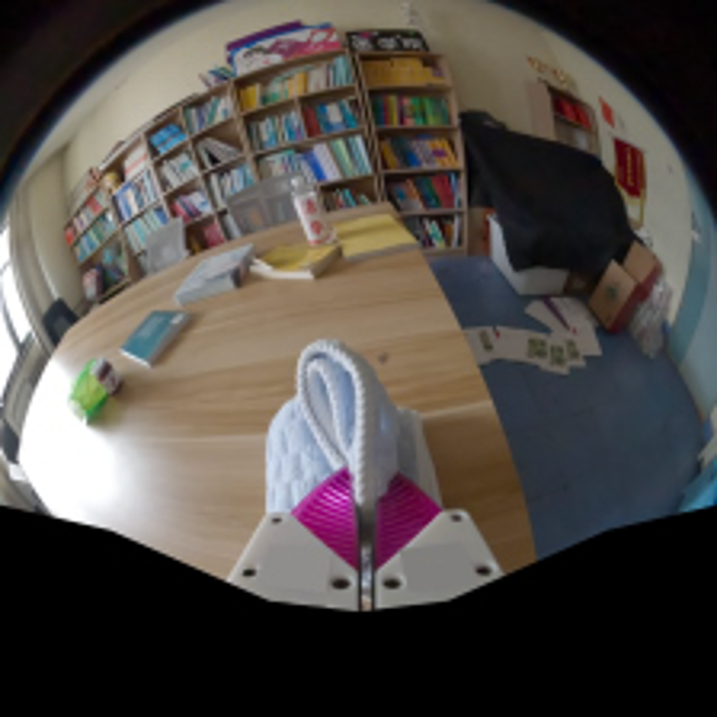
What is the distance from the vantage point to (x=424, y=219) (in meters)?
1.879

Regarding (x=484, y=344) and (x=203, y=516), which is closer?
(x=203, y=516)

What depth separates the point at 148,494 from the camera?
296 millimetres

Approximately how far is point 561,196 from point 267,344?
1.906 metres

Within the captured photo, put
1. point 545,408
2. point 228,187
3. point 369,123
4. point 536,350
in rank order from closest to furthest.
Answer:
point 545,408 → point 536,350 → point 369,123 → point 228,187

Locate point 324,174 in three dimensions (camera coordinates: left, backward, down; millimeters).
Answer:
(233, -1610, -1255)

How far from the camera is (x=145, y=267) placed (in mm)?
1911

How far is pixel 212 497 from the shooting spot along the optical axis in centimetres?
29.3

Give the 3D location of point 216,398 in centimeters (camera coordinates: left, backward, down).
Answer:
(23.4, -41.5, 6.7)

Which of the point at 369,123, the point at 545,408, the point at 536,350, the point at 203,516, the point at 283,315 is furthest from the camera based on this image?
the point at 369,123

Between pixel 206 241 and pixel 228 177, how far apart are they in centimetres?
58.8

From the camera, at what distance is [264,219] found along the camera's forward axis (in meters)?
1.337

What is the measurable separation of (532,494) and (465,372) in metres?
0.826

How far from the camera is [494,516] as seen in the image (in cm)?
22.8

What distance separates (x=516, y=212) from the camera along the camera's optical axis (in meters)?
1.267

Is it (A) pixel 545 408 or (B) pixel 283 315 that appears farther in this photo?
(A) pixel 545 408

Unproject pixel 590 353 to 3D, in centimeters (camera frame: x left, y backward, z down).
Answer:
(-127.9, -114.0, -2.3)

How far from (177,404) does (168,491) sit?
16.8 cm

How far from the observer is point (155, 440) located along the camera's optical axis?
1.218 ft

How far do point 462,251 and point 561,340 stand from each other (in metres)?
1.100

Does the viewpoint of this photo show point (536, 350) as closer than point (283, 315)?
No

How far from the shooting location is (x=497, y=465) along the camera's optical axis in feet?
0.877

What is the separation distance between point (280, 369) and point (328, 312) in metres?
0.149
